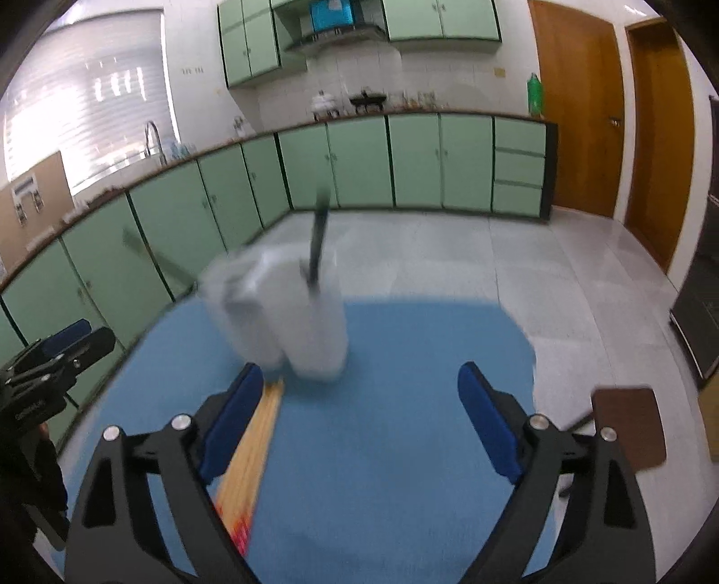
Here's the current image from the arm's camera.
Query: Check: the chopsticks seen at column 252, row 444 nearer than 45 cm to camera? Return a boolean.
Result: true
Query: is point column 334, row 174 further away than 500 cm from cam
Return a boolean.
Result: false
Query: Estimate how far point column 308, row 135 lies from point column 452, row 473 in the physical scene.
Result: Measured point to point, point column 452, row 473 and point column 308, row 135 are 222.4 cm apart.
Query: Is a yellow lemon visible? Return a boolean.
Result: false
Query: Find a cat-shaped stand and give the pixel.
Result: This photo doesn't show any cat-shaped stand.
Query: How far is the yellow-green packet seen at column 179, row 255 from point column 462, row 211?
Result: This photo doesn't show any yellow-green packet.
